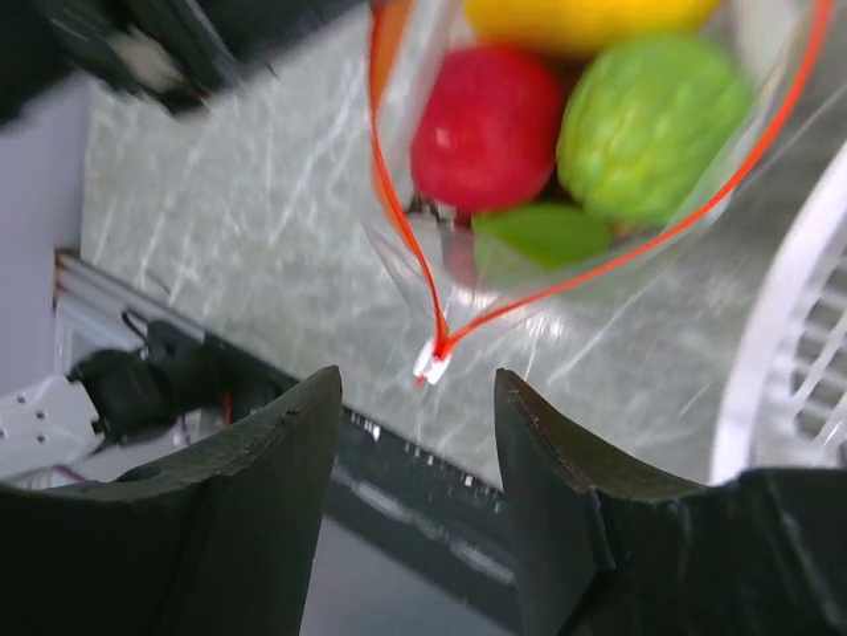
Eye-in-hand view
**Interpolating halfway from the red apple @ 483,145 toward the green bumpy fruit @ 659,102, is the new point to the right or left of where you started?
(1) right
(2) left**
1

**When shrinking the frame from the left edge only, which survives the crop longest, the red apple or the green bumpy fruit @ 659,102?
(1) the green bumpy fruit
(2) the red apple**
1

